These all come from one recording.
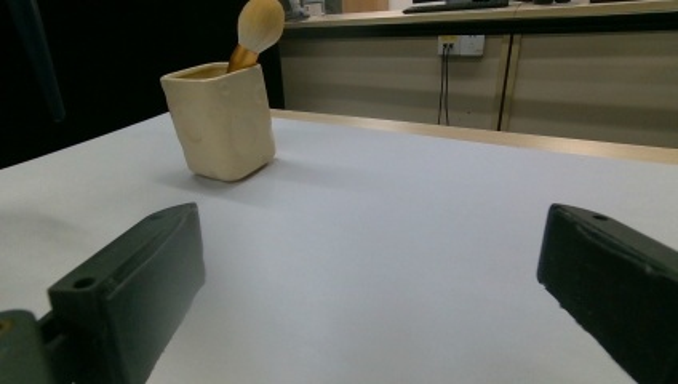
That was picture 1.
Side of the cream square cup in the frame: left.
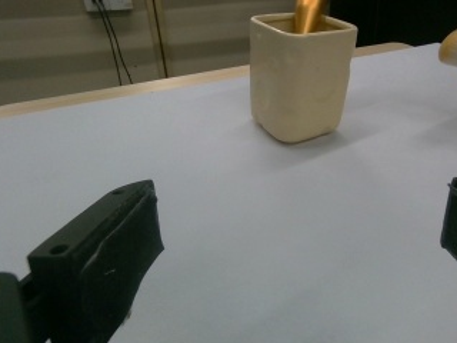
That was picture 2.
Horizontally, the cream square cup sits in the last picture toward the right.
